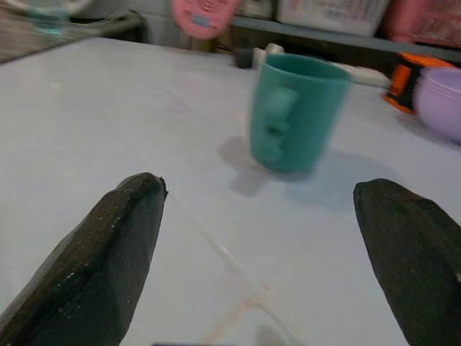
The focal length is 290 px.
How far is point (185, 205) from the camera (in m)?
0.225
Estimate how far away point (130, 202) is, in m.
0.074
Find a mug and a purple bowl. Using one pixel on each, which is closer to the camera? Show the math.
Mug: pixel (295, 112), depth: about 23.0 cm
Purple bowl: pixel (439, 101), depth: about 40.1 cm
Compare the depths: 23.0 < 40.1
Closer to the camera: mug
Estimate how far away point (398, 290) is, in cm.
7.5
